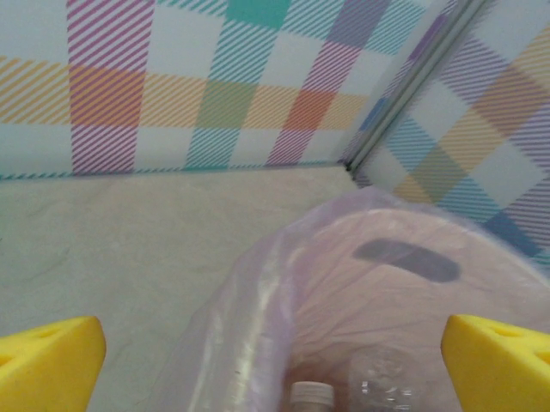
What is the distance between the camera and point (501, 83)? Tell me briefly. Close to 57.5 cm.
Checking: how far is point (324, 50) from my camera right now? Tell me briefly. Close to 54.2 cm.
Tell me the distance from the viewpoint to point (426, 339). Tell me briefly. Around 27.5 cm.
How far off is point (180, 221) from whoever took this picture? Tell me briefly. Looks like 51.2 cm.
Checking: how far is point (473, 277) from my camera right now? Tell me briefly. 23.8 cm, roughly.
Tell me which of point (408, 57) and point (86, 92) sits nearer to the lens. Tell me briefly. Closer: point (86, 92)
